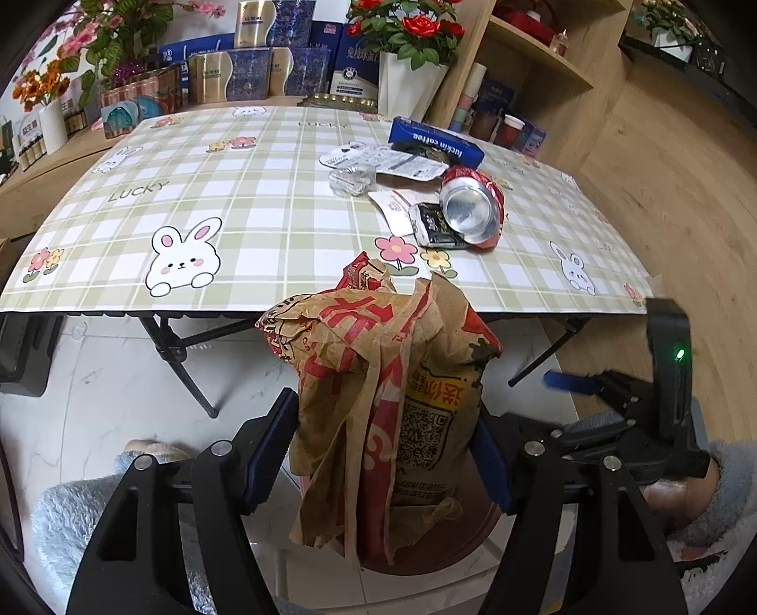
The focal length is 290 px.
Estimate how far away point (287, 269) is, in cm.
22.7
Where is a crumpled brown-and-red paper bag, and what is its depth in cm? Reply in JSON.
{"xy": [393, 402], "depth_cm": 8.2}
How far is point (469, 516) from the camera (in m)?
0.30
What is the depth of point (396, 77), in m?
0.53
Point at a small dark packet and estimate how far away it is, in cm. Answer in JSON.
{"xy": [433, 232], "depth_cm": 27.1}
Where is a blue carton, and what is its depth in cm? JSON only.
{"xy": [435, 142], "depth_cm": 36.3}
